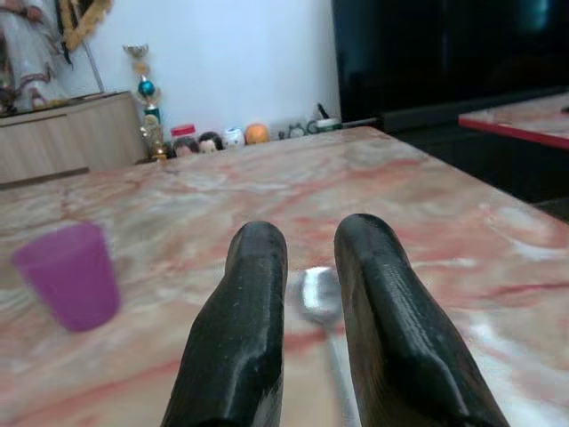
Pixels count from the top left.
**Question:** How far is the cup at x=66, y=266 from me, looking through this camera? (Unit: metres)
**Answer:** 0.293 metres

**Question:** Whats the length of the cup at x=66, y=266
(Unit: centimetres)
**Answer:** 9.8 centimetres

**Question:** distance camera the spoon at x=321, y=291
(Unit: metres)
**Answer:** 0.307 metres

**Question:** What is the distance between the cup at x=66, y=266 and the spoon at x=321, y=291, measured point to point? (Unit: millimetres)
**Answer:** 213 millimetres

